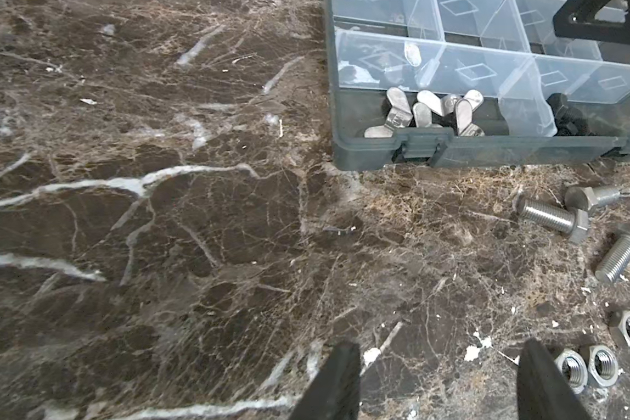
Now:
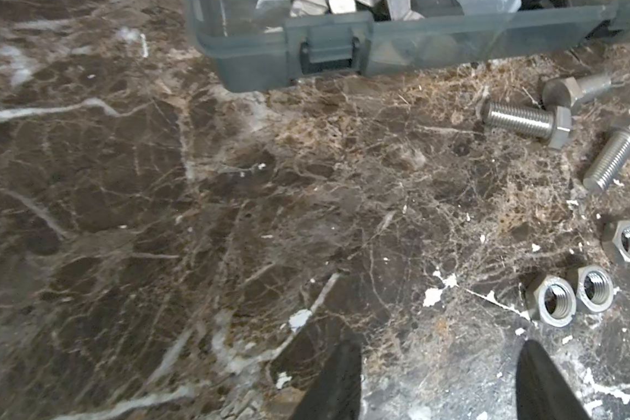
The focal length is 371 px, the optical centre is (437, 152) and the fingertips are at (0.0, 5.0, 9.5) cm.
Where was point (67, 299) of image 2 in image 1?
[211, 313]
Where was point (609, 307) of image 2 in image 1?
[614, 385]
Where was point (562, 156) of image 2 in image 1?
[579, 249]
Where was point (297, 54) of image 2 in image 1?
[396, 151]
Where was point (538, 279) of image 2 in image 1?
[556, 351]
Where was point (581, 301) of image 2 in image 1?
[592, 375]
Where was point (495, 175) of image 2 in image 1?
[525, 258]
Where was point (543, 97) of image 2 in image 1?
[565, 199]
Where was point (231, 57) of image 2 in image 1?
[356, 151]
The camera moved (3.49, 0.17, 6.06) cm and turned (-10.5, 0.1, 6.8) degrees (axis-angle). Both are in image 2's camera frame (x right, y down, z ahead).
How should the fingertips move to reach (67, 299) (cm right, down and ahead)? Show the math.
Same point in image 1: (211, 313)
Lens distortion: small
Corrected for the turn = (211, 313) rotated by (10.5, -0.1, -6.8) degrees = (240, 261)
Shift in x = 240 − 67 = 173 px
Pixels from centre = 240 − 437 = -197 px
Depth = (focal length × move right − pixels from centre × move ahead) ÷ shift = (371 × 3.49 − (-197) × 6.06) ÷ 173 = (1294.79 − (-1193.82)) ÷ 173 = 2488.61 ÷ 173 = 14.4 cm
Right of the camera ≈ -14.4 cm
Down from the camera ≈ 5.3 cm
From the fingertips = (right, down, depth) − fingertips = (-14.4, 5.3, 14.4) − (0.0, 5.0, 9.5) = (-14.4, 0.3, 4.9) cm
Is that point where the fingertips would close? no
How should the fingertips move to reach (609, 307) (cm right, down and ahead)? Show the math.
Same point in image 1: (614, 385)
Lens distortion: small, but non-square pixels can throw off triangulation
Estimated depth ≈ 21.9 cm
Right of the camera ≈ 10.2 cm
Down from the camera ≈ 8.6 cm
From the fingertips = (right, down, depth) − fingertips = (10.2, 8.6, 21.9) − (0.0, 5.0, 9.5) = (10.2, 3.6, 12.4) cm
Is that point where the fingertips would close? no
